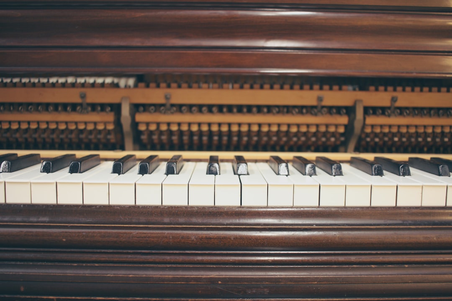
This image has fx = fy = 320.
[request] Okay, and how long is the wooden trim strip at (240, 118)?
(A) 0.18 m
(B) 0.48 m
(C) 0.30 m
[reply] (C)
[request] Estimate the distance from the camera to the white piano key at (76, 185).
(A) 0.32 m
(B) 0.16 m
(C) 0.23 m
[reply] (A)
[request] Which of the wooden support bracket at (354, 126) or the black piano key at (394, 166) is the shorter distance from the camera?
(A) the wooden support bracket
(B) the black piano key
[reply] (B)
